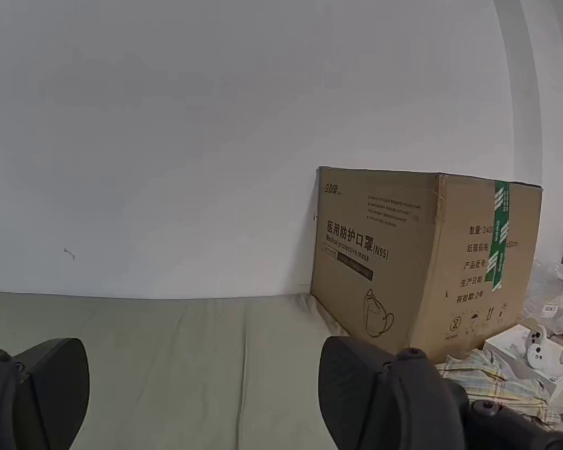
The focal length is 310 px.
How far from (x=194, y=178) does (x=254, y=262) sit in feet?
1.26

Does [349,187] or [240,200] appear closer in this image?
[349,187]

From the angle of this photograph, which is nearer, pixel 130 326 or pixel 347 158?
pixel 130 326

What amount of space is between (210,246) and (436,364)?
819 mm

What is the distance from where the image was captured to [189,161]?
1.00m

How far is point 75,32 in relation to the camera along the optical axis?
0.78 meters

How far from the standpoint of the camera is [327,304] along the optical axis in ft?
3.58

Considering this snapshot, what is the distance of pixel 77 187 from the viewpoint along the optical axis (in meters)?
0.89

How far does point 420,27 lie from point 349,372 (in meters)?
1.58

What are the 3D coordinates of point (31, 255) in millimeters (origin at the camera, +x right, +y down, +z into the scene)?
(-900, 127, 861)

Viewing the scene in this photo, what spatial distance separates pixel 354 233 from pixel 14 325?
108.0cm

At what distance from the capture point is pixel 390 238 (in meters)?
0.77

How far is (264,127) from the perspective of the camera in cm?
107.0

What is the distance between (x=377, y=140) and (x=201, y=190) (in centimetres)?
73.0

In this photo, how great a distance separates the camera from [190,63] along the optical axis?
0.94 metres

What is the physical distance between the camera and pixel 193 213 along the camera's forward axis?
3.413 ft

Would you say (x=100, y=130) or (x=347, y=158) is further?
(x=347, y=158)

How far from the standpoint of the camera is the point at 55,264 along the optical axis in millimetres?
899

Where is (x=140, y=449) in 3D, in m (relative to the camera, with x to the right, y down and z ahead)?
(-0.214, 0.395, 0.401)

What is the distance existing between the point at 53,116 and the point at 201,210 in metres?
0.64

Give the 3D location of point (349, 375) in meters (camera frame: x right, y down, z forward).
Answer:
(0.025, 0.050, 0.097)
